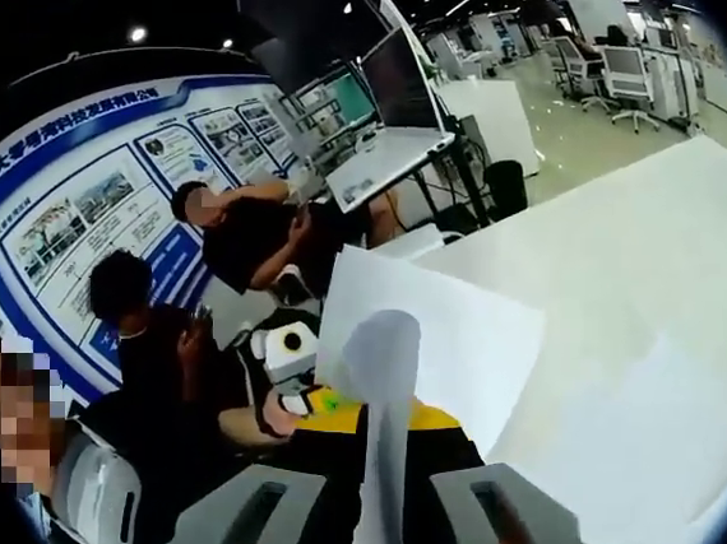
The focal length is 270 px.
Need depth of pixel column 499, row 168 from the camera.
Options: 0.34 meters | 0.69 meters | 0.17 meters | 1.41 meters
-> 1.41 meters
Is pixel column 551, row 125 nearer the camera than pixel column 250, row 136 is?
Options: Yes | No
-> Yes
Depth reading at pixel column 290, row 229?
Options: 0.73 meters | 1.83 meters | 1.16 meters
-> 1.16 meters
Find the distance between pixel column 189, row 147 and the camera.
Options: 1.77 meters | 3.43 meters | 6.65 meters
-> 1.77 meters
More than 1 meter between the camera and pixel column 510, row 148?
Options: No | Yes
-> Yes
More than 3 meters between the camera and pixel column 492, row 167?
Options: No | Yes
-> No
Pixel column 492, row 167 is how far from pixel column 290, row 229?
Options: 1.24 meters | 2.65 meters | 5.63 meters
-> 1.24 meters
